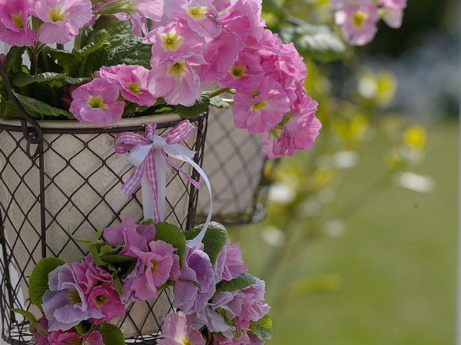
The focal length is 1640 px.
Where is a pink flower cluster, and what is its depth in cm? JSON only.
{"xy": [214, 61], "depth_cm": 101.1}
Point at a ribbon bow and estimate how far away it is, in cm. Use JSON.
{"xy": [156, 167], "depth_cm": 102.9}
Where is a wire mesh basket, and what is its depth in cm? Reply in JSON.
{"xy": [61, 189], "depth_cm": 103.2}
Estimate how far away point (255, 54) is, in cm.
103.0
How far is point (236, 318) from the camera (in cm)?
101.0
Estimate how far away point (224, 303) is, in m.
1.002
